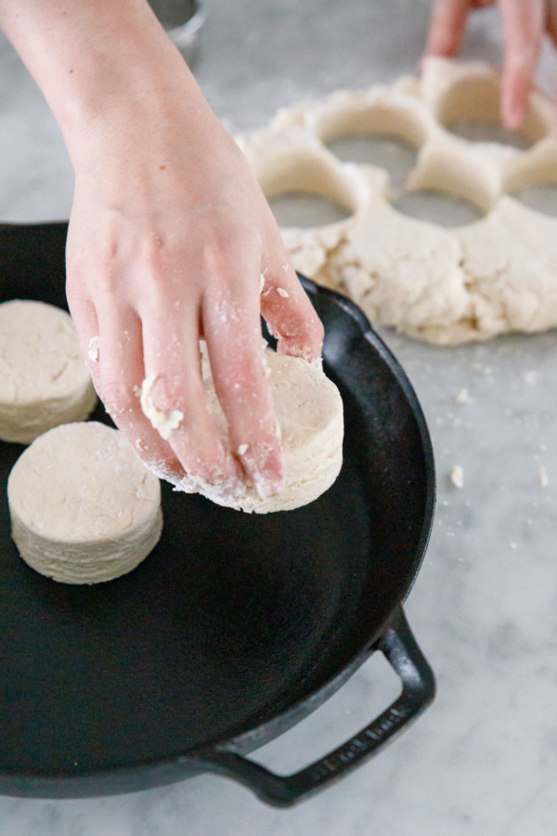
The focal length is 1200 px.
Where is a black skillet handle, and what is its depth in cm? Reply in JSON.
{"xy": [356, 745], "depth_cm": 44.8}
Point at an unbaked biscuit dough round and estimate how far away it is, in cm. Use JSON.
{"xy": [297, 434], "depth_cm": 48.3}
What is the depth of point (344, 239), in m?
0.686
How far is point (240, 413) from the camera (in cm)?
44.2
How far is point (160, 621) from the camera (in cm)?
53.6
